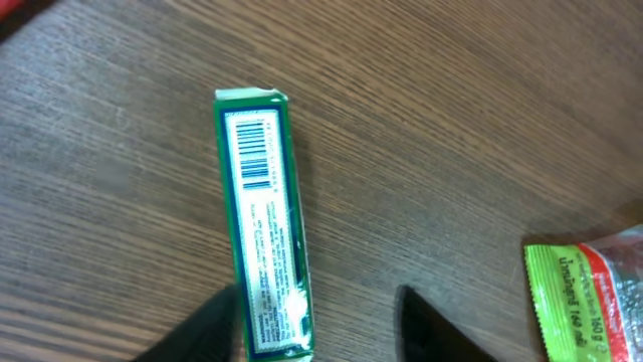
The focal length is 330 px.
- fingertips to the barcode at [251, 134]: 2.2 inches.
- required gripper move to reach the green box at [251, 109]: Left by 0.9 inches, up by 1.9 inches, forward by 1.5 inches.
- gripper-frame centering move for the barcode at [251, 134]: Left by 0.9 inches, up by 1.6 inches.
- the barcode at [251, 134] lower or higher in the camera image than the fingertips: Higher.
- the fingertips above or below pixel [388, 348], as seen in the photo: Above.
